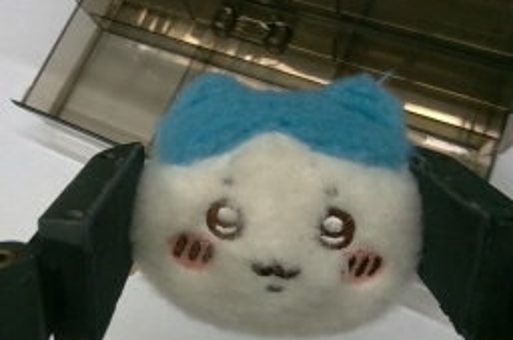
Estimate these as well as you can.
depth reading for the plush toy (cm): 6.7
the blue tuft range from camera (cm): 7.0
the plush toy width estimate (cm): 4.8
